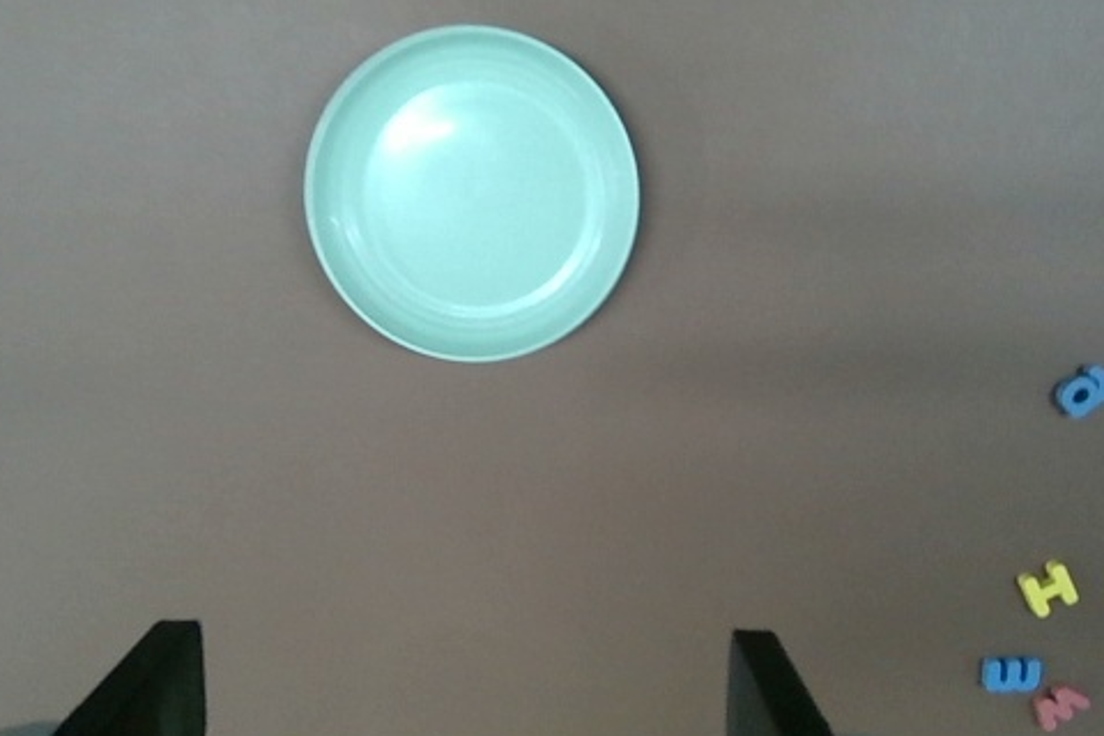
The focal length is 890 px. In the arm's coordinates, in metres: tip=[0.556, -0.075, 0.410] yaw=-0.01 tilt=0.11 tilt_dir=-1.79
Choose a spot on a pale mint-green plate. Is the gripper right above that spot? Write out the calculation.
Pale mint-green plate: pixel (474, 187)
Going straight down, the gripper lands at: (523, 307)
Offset right in the image: about -0.029 m
Offset up in the image: about 0.075 m
Image right, in the arm's axes = (cos(yaw), sin(yaw)) = (cos(-0.01), sin(-0.01)) = (1.000, -0.010)
Image up, in the arm's axes = (-sin(yaw), cos(yaw)) = (0.010, 1.000)
Move = offset right * image right + offset up * image up = -0.029 * (1.000, -0.010) + 0.075 * (0.010, 1.000) = (-0.028, 0.075) m
New position = tip + move = (0.556, -0.075) + (-0.028, 0.075) = (0.528, 0.000) m
Distance to move = sqrt((-0.028)^2 + 0.075^2) = 0.080 m
Lined up (within 0.02 m)? 0.080 >= 0.02, so no
